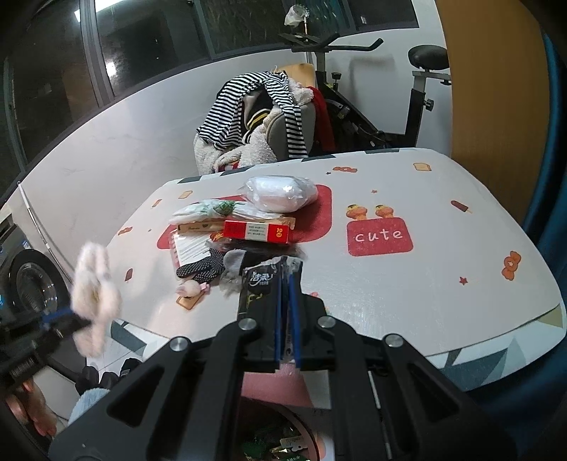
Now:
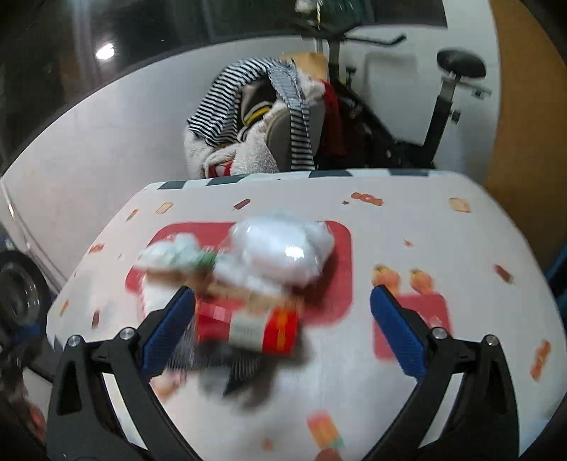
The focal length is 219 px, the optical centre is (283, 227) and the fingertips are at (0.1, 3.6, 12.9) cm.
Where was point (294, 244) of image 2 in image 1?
[288, 185]
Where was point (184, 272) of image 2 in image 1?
[211, 216]
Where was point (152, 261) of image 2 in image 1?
[186, 214]
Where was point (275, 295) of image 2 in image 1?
[276, 219]
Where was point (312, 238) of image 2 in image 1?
[298, 181]
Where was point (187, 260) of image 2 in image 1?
[213, 207]
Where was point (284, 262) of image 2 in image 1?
[281, 194]
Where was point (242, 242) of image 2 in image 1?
[252, 188]
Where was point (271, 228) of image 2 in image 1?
[272, 179]
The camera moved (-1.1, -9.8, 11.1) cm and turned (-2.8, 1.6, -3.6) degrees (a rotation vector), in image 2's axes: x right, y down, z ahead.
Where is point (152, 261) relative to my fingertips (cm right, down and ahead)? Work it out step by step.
In image 1: (186, 214)
Lens distortion: too large to triangulate
Estimated depth ~ 25.6 cm
Right of the camera ~ -17.9 cm
Down from the camera ~ 4.6 cm
Offset = (right, down, depth) - fingertips = (-17.9, 4.6, 25.6) - (0.1, 3.6, 12.9) = (-18.0, 1.0, 12.7) cm
Between the fingers? no
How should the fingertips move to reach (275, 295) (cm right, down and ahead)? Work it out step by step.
In image 1: (276, 219)
Lens distortion: small
Without the rotation = (276, 219) rotated by (2.8, -1.6, 3.6) degrees = (271, 208)
Parallax in y = 208 - 295 = -87 px
Pixels from centre = 208 - 227 = -19 px
Depth = (focal length * move down - pixels from centre * move ahead) / parallax = (219 * (-9.8) - (-19) * 11.1) / (-87) = (-2146.2 - (-210.9)) / (-87) = -1935.3 / (-87) = 22.2 cm
Right of the camera ~ -0.9 cm
Down from the camera ~ 7.2 cm
Offset = (right, down, depth) - fingertips = (-0.9, 7.2, 22.2) - (0.1, 3.6, 12.9) = (-1.0, 3.6, 9.3) cm
Between the fingers? no
